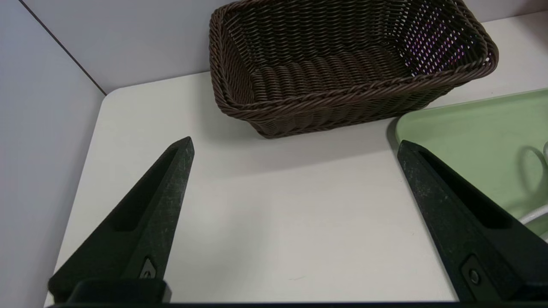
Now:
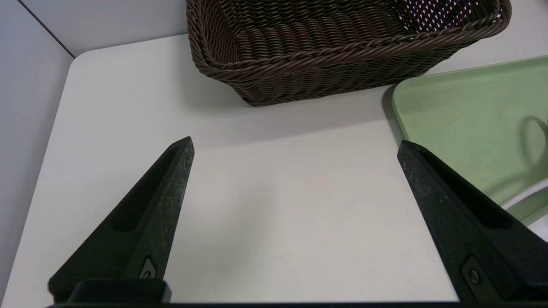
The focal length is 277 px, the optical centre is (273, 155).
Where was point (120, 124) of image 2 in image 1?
[147, 155]
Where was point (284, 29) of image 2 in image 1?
[295, 67]
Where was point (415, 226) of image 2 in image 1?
[421, 251]
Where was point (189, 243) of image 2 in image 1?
[210, 266]
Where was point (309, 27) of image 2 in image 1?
[318, 65]
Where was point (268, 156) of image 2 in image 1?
[282, 185]
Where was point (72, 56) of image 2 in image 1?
[104, 93]
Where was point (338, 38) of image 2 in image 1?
[345, 75]
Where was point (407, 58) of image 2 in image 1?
[407, 96]
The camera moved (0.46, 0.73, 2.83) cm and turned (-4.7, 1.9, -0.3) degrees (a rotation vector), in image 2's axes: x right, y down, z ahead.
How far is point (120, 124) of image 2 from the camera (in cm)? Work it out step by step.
Same point in image 1: (147, 155)
Lens distortion: small
Without the rotation = (147, 155) rotated by (4.7, -1.9, 0.3) degrees = (135, 131)
Shift in x = 135 - 120 = 15 px
Pixels from centre = 135 - 273 = -138 px
Depth = (focal length * move right - pixels from centre * move ahead) / shift = (277 * 0.46 - (-138) * 2.83) / 15 = (127.42 - (-390.54)) / 15 = 517.96 / 15 = 34.5 cm
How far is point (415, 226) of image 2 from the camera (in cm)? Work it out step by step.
Same point in image 1: (421, 251)
Lens distortion: small
Without the rotation = (421, 251) rotated by (4.7, -1.9, 0.3) degrees = (406, 226)
Shift in x = 406 - 415 = -9 px, too small to triangulate
Depth by eye ≈ 26.3 cm
